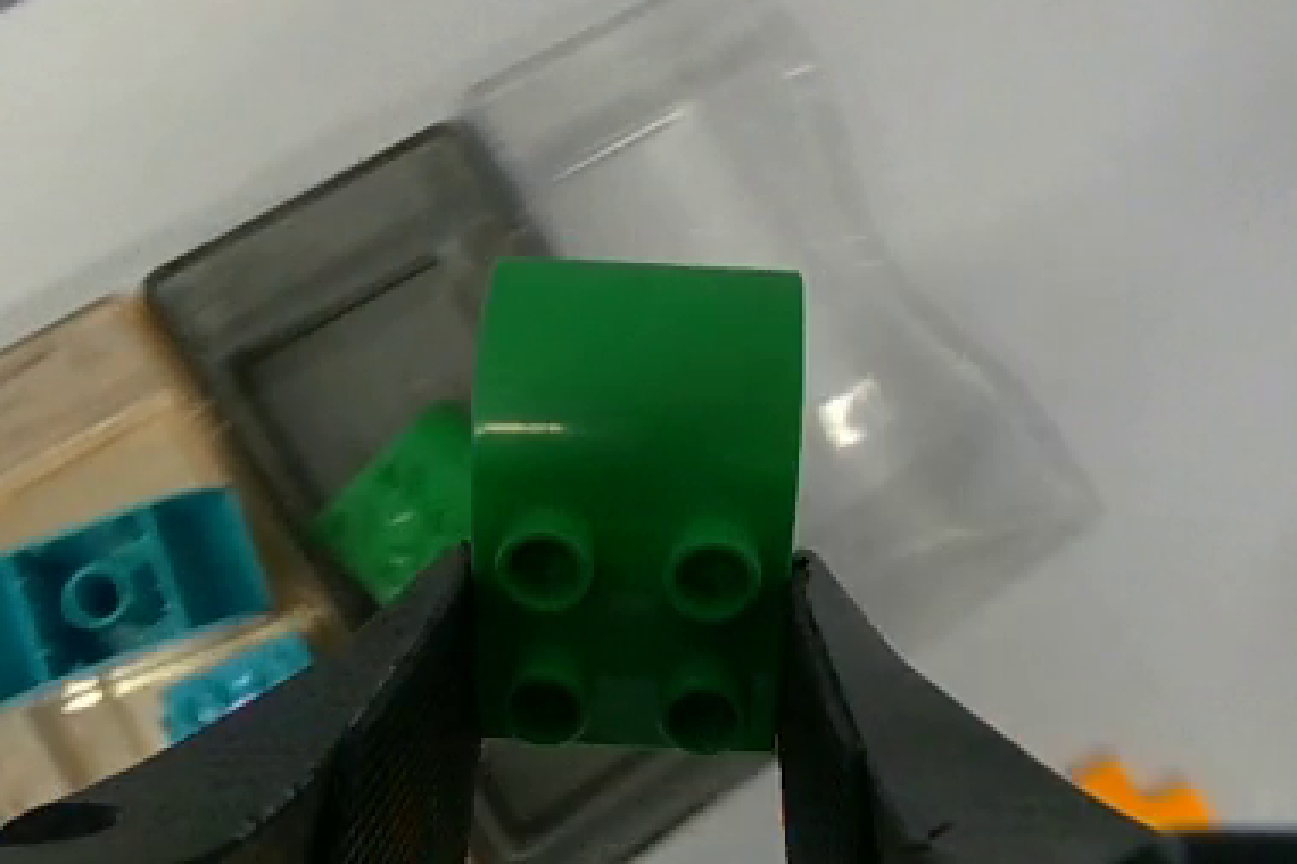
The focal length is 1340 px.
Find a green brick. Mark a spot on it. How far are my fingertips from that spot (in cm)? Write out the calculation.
Where the fingertips would meet: pixel (631, 574), depth ≈ 14.9 cm
Green brick: pixel (639, 445), depth ≈ 12.7 cm
Forward = object depth - fingertip depth = 12.7 - 14.9 = -2.2 cm
Right of the fingertips ≈ 0.2 cm
Down from the fingertips ≈ -1.5 cm
Distance = sqrt(forward^2 + right^2 + down^2) = sqrt((-2.2)^2 + 0.2^2 + (-1.5)^2) = 2.7 cm
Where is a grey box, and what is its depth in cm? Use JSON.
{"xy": [322, 350], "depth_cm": 35.2}
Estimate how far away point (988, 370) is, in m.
0.386
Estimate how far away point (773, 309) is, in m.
0.133
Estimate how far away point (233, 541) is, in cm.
30.9
